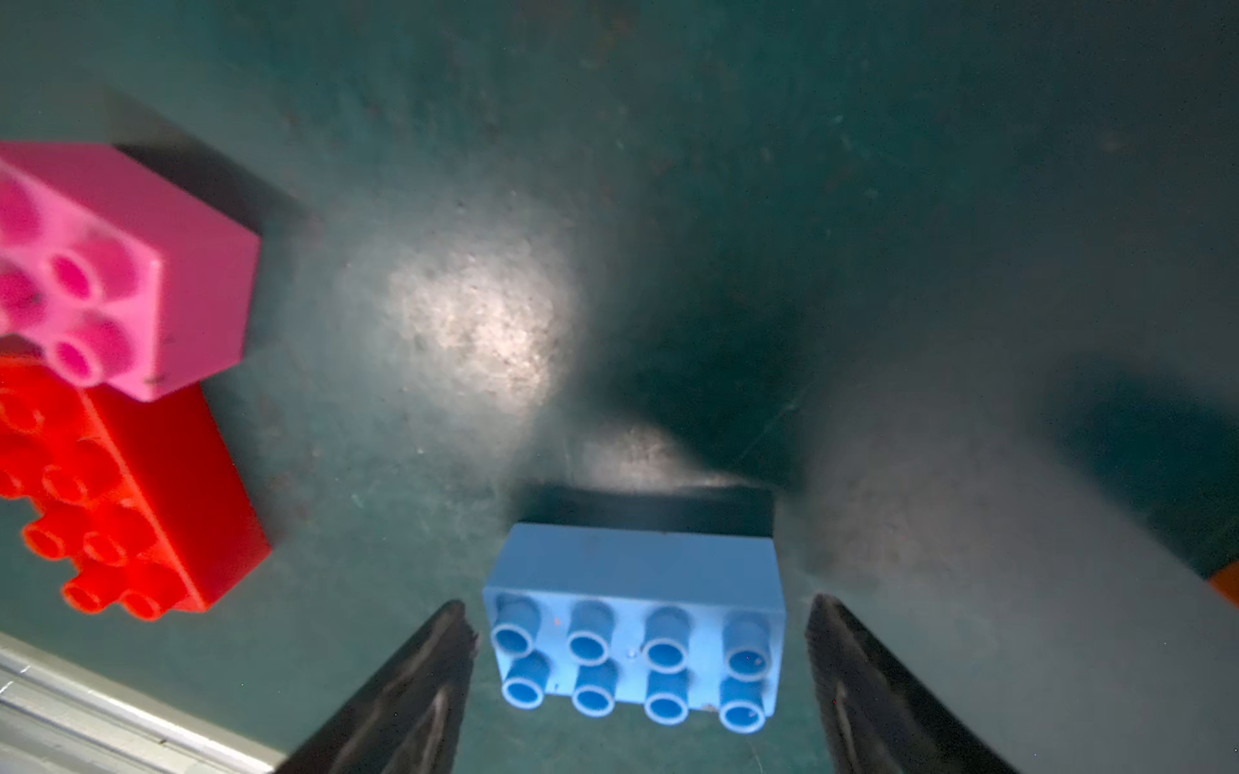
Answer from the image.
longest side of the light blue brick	60 mm.
